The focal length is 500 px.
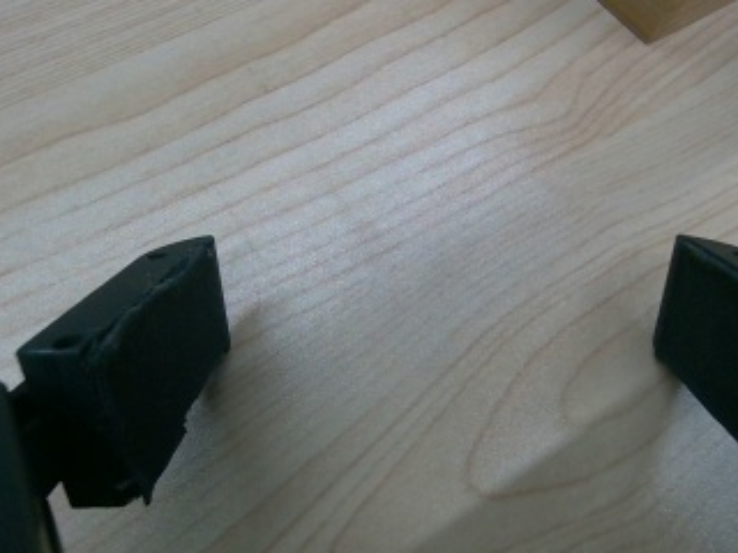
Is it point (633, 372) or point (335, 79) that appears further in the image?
point (335, 79)

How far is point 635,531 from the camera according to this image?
0.08 metres

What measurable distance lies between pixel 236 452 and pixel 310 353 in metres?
0.02

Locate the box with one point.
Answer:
[660,17]

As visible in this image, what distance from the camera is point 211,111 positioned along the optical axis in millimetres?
123

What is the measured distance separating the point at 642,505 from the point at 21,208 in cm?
13.9

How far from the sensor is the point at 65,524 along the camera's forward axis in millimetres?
86

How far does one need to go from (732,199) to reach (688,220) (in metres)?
0.01

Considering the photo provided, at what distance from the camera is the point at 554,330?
98mm

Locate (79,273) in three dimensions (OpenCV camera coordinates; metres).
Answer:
(-0.059, -0.001, 0.108)

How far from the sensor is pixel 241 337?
101 millimetres

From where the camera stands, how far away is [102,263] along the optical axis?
10.8 centimetres

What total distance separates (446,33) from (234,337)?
95mm

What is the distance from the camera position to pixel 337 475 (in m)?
0.09

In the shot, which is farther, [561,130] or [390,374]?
[561,130]

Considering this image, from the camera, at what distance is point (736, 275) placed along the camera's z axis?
70 mm

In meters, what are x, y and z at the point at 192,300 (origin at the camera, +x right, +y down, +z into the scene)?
(-0.026, 0.004, 0.078)
